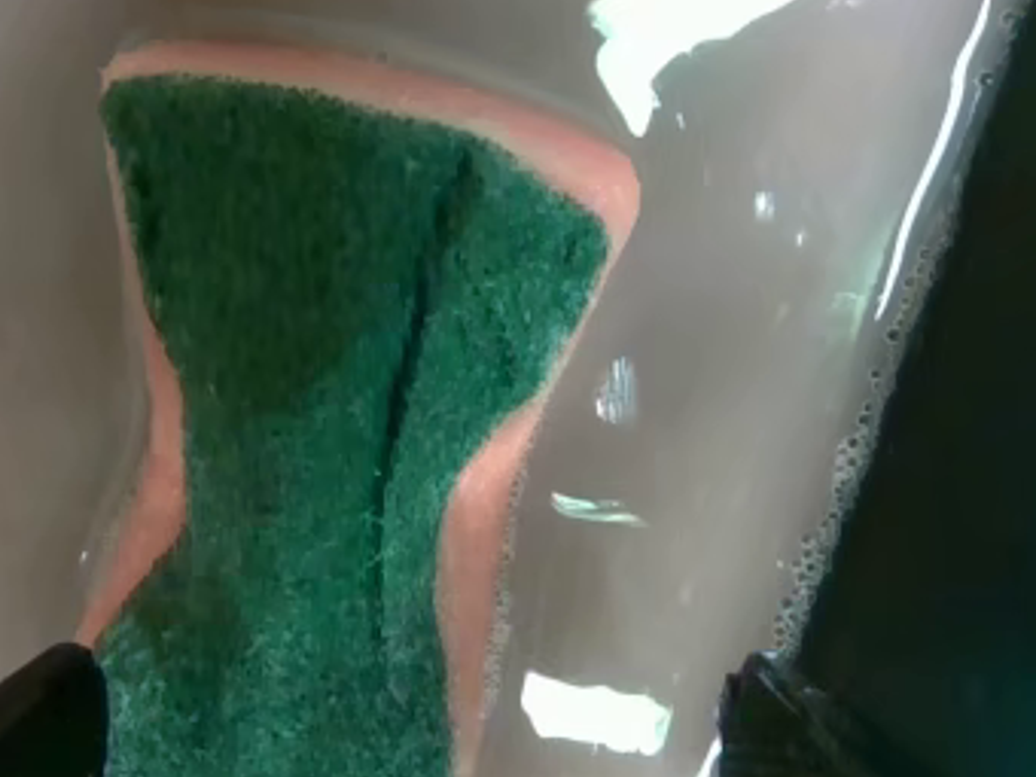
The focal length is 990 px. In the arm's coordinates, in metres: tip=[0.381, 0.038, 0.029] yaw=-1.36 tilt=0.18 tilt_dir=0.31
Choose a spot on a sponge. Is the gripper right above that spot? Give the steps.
Sponge: at (373, 220)
Where the gripper would land: (405, 661)
Offset right in the image ≈ -0.003 m
Offset up in the image ≈ 0.045 m
Image right, in the arm's axes = (cos(yaw), sin(yaw)) = (cos(-1.36), sin(-1.36)) = (0.209, -0.978)
Image up, in the arm's axes = (-sin(yaw), cos(yaw)) = (0.978, 0.209)
Move = offset right × image right + offset up × image up = -0.003 × (0.209, -0.978) + 0.045 × (0.978, 0.209) = (0.043, 0.012) m
Goal = tip + move = (0.381, 0.038) + (0.043, 0.012) = (0.424, 0.050) m
Length of the move = √(0.043² + 0.012²) = 0.045 m
Lined up (within 0.02 m)? 0.045 ≥ 0.02, so no
